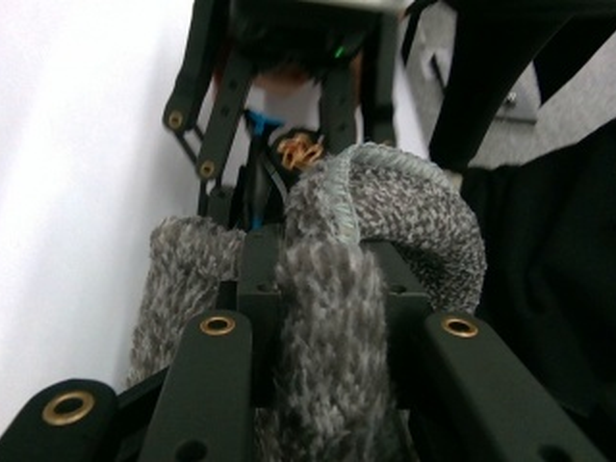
Operator: Is the toy car located at <301, 151> more in the foreground than the cloth located at <349, 308>? Write 1 for yes and 0 for no.
Robot: 0
Operator: Is the spot at <58, 220> more in the foreground than the spot at <106, 77>? Write 1 for yes and 0 for no.
Robot: 1
Operator: Is the spot at <282, 436> more in the foreground than the spot at <539, 330>? Write 1 for yes and 0 for no.
Robot: 1
Operator: Is the spot at <418, 31> more in the foreground than the spot at <337, 205>? Write 1 for yes and 0 for no.
Robot: 0
